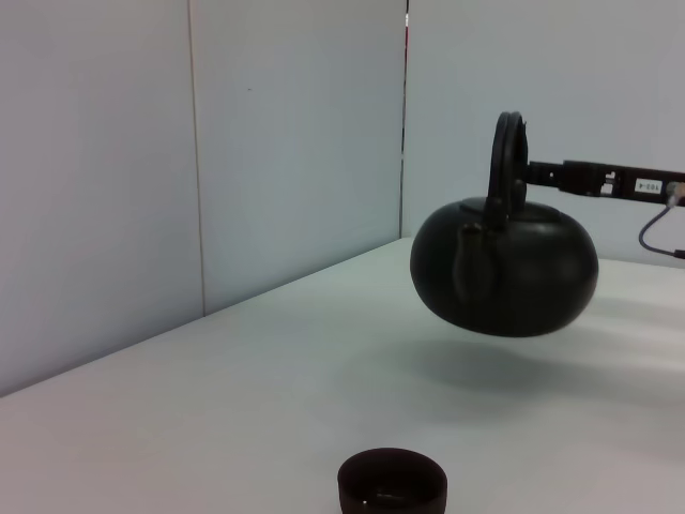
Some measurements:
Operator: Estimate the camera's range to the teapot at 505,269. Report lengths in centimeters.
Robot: 40
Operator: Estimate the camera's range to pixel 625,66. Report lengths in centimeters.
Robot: 78
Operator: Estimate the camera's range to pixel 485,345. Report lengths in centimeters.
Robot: 55
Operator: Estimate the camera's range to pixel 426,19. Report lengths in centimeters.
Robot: 89
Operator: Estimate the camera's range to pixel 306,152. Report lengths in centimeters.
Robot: 75
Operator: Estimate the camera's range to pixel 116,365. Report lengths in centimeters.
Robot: 52
